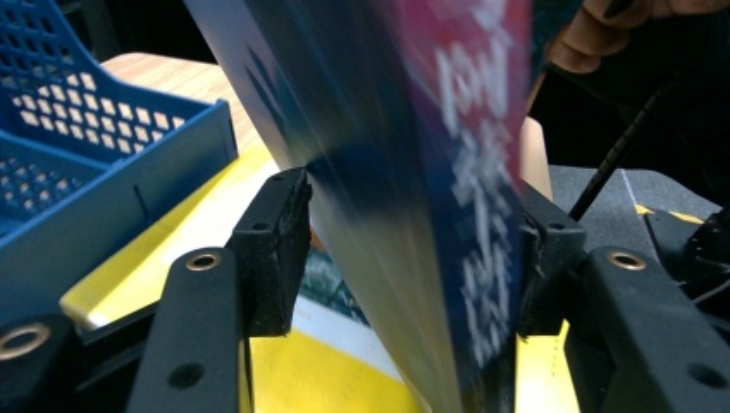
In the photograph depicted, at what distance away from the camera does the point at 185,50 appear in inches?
55.17

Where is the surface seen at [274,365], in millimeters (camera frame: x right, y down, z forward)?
(-37, 66, 154)

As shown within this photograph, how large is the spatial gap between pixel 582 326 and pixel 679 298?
0.055 ft

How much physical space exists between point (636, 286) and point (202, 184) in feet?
0.785

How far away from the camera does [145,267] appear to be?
0.186 meters

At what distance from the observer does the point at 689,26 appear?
20.4cm

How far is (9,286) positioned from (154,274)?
52 mm

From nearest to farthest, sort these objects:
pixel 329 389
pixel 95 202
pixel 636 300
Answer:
1. pixel 636 300
2. pixel 329 389
3. pixel 95 202

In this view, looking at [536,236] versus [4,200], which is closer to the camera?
[536,236]

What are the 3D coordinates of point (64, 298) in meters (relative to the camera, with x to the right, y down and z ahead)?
(-0.139, 0.042, 0.171)

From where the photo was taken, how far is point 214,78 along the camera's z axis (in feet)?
1.637

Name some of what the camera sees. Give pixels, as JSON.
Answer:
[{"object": "book", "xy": [414, 172]}]

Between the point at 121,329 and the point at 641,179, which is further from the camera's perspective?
the point at 641,179

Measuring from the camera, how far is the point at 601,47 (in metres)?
0.200

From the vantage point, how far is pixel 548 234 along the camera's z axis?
0.244 feet

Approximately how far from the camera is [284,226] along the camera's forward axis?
0.082m

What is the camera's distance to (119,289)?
0.176 meters

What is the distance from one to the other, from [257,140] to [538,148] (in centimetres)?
29.4
